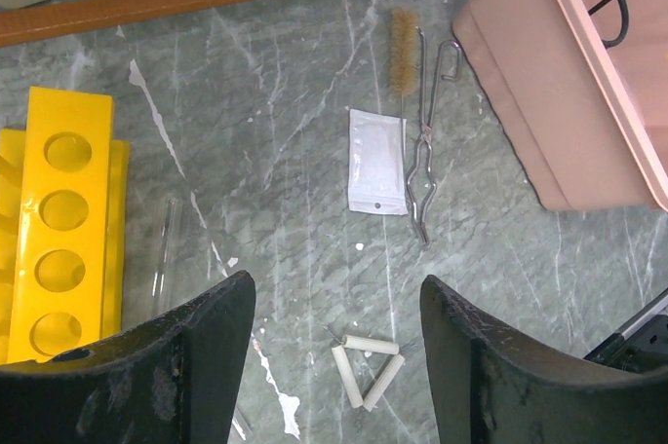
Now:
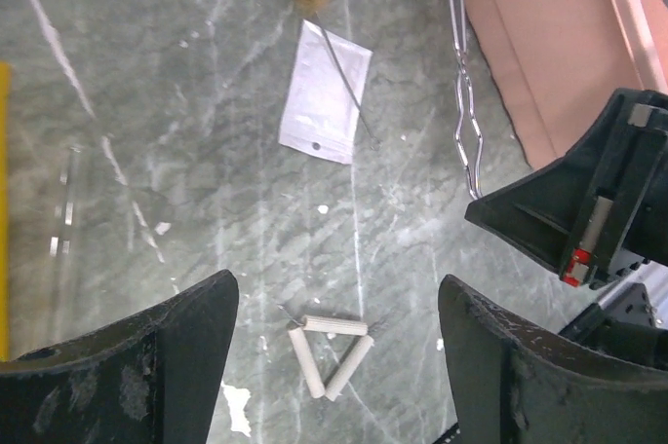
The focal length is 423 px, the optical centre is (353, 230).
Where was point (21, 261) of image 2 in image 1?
[131, 287]
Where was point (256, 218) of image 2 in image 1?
[305, 254]
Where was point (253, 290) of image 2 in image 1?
[302, 313]
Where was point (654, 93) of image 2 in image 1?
moved
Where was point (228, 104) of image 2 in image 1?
[283, 164]
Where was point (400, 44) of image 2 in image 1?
[421, 109]
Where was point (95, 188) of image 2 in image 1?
[184, 231]
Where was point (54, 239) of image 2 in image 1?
[154, 270]
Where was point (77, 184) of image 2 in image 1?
[172, 228]
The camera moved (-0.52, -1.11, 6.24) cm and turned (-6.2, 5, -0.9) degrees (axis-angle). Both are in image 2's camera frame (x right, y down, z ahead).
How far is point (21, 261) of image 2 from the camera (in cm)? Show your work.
Same point in image 1: (131, 287)
Lens distortion: small
Without the rotation = (131, 287) rotated by (6.2, -5, 0.9) degrees = (83, 239)
Shift in x = 83 − 21 = 62 px
Pixels from centre = 83 − 353 = -270 px
Depth = (focal length × move right − pixels from centre × move ahead) ÷ shift = (423 × (-0.52) − (-270) × 6.24) ÷ 62 = (-219.96 − (-1684.8)) ÷ 62 = 1464.84 ÷ 62 = 23.6 cm
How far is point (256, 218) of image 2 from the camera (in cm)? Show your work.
Same point in image 1: (305, 254)
Lens distortion: small
Without the rotation = (305, 254) rotated by (6.2, -5, 0.9) degrees = (267, 207)
Shift in x = 267 − 256 = 11 px
Pixels from centre = 267 − 353 = -86 px
Depth = (focal length × move right − pixels from centre × move ahead) ÷ shift = (423 × (-0.52) − (-86) × 6.24) ÷ 11 = (-219.96 − (-536.64)) ÷ 11 = 316.68 ÷ 11 = 28.8 cm
